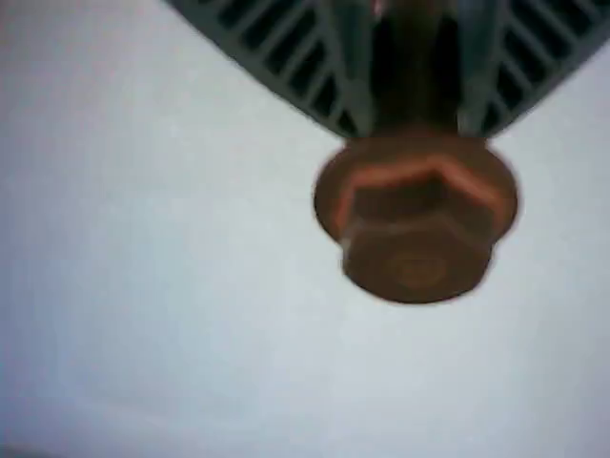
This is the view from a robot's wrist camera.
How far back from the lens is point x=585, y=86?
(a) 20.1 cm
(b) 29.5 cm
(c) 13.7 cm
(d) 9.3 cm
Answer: a
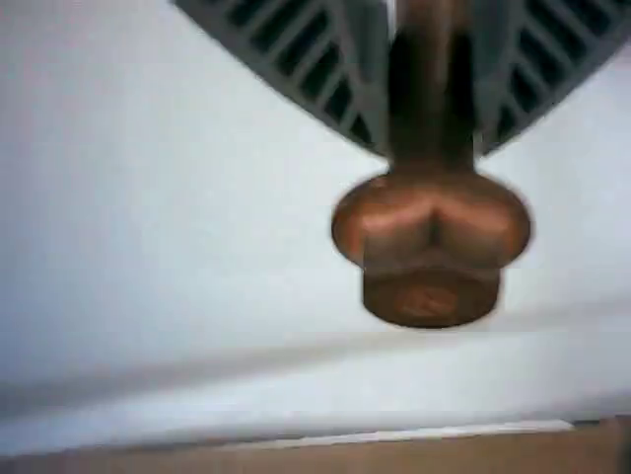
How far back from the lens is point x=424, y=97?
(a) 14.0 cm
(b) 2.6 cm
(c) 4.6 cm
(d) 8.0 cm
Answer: d
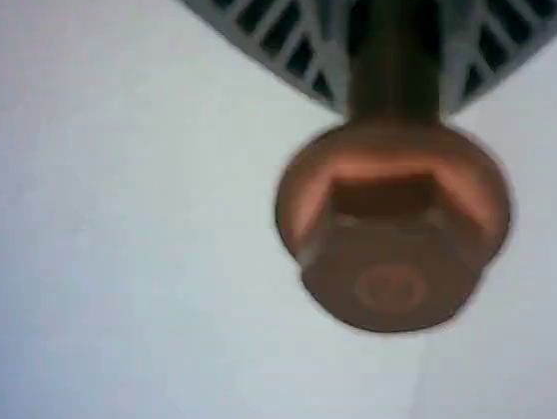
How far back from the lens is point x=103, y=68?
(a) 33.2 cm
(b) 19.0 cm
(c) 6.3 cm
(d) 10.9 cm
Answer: a
